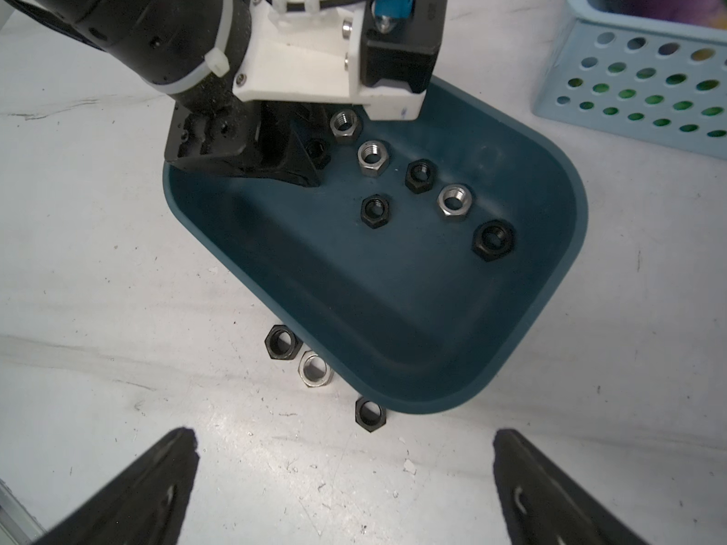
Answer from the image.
Would you say the black nut @ x=495, y=234 is left or right of the gripper? Reply in plain English.

Easy: right.

If you want to line up with the silver nut @ x=372, y=154, is it a left or a right move? Reply in plain English.

I'm going with right.

Along the approach direction, how far is the black nut @ x=495, y=234 past the fingertips? [meters] Reply in plain English.

0.150 m or so.

Which direction, up or down in its own view, must the hand go to point right at the silver nut @ x=372, y=154? Reply in plain English.

Nudge it up.

